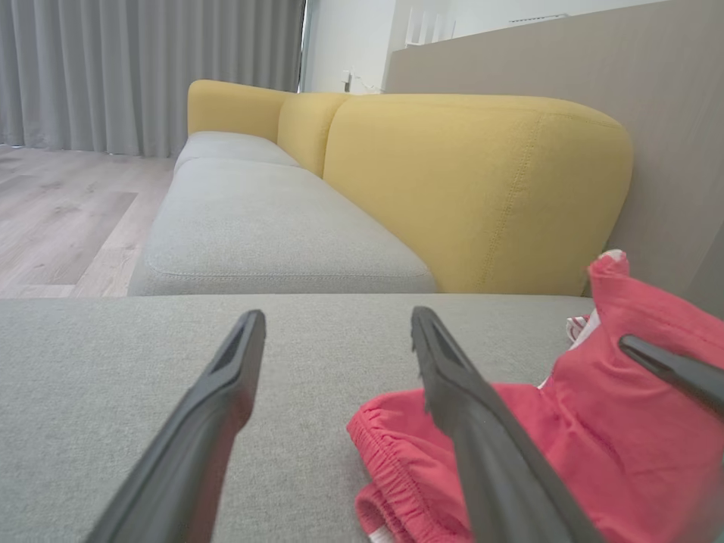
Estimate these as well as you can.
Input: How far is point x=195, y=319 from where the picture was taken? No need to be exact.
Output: Around 0.38 m.
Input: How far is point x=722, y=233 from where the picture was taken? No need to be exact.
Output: Around 0.65 m.
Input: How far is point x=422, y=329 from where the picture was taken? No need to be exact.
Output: Around 0.10 m.
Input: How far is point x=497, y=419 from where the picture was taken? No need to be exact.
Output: Around 0.07 m.
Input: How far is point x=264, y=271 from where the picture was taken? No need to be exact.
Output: Around 0.61 m.
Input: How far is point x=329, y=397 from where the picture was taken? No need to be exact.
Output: Around 0.29 m.
